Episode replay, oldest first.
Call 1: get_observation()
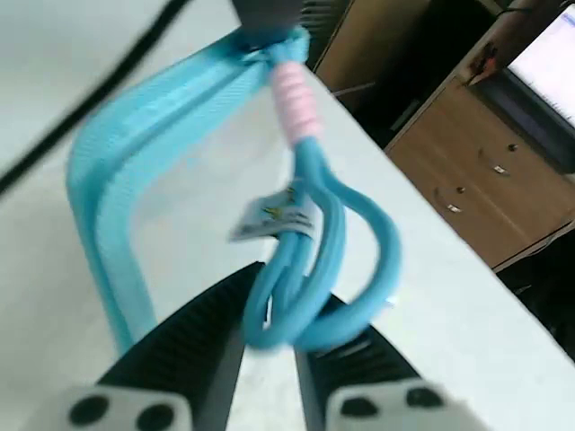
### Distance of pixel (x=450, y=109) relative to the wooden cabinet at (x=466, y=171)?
A straight line from the wooden cabinet at (x=466, y=171) to pixel (x=450, y=109) would be 20.5cm long.

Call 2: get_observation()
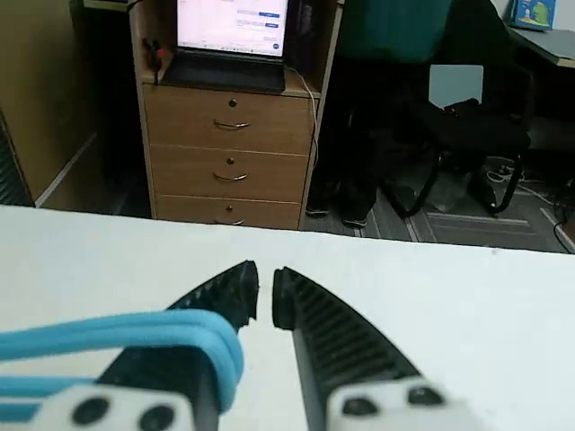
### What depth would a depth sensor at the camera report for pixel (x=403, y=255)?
The estimated depth of pixel (x=403, y=255) from the camera is 49.2cm.

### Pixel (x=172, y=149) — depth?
Seen from the camera, pixel (x=172, y=149) lies at a depth of 128.1cm.

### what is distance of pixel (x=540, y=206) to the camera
Pixel (x=540, y=206) sits 197.2cm from the camera.

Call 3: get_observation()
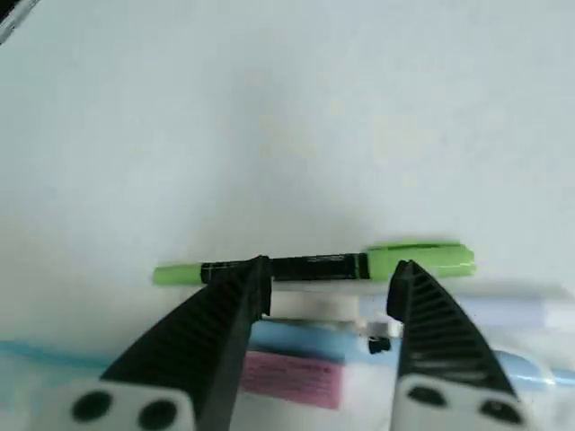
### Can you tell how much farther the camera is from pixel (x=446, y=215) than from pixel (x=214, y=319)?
Measured from the camera, pixel (x=446, y=215) sits behind pixel (x=214, y=319) by 7.4cm.

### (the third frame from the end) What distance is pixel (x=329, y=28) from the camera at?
Relative to the camera, pixel (x=329, y=28) sits at a depth of 116.9cm.

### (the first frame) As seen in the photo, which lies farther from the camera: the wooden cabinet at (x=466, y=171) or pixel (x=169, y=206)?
Between the wooden cabinet at (x=466, y=171) and pixel (x=169, y=206), the one lying at greater depth is the wooden cabinet at (x=466, y=171).

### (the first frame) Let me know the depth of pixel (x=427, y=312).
Pixel (x=427, y=312) has a depth from the camera of 41.1cm.

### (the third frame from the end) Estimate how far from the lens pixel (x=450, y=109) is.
Pixel (x=450, y=109) appears at a camera distance of 126.0cm.

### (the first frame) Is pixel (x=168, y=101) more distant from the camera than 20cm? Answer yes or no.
no

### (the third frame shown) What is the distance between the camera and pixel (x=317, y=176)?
The z-distance from the camera to pixel (x=317, y=176) is 20.0cm.

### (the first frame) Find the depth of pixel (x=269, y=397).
The range from the camera to pixel (x=269, y=397) is 29.3cm.

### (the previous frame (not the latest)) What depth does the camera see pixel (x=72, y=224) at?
Seen from the camera, pixel (x=72, y=224) lies at a depth of 49.7cm.

